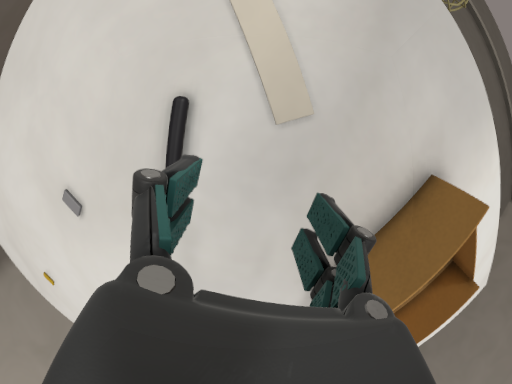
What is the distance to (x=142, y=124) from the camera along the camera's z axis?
0.654 ft

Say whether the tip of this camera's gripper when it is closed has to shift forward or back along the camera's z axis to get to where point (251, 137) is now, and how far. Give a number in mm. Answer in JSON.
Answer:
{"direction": "forward", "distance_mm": 82}

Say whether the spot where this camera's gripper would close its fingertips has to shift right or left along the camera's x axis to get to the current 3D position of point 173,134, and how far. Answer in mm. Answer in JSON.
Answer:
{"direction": "left", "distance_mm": 83}

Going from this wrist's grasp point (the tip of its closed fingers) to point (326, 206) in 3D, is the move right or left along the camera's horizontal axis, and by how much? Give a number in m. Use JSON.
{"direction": "right", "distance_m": 0.046}

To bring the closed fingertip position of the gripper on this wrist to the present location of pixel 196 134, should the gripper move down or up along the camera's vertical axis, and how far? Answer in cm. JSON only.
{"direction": "up", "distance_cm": 7.9}

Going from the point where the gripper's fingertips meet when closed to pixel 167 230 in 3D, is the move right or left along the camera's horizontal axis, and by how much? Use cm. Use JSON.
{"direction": "left", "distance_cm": 2.2}

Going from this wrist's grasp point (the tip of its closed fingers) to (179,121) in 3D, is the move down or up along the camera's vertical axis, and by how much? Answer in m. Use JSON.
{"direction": "up", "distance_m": 0.088}

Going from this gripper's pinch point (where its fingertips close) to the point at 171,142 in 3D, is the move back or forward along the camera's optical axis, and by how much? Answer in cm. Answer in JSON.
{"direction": "forward", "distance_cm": 6.6}

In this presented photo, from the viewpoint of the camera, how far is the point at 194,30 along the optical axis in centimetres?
16.1

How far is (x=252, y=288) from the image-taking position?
298mm

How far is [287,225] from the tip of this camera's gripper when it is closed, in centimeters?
13.5

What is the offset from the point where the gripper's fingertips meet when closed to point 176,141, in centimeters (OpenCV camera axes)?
(-8.0, -6.9, 6.6)

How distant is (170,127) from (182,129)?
0.044ft

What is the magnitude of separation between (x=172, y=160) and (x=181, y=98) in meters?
0.067

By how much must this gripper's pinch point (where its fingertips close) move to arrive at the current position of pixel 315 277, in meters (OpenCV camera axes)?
(0.038, 0.034, -0.022)

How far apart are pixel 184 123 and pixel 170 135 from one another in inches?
0.76

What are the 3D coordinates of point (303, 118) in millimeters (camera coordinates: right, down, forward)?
(51, -80, 203)

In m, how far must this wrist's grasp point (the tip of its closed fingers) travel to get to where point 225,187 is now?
0.110

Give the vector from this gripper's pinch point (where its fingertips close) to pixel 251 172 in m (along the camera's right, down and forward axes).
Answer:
(-0.002, -0.038, 0.097)

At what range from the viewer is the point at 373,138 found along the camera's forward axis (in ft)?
0.692
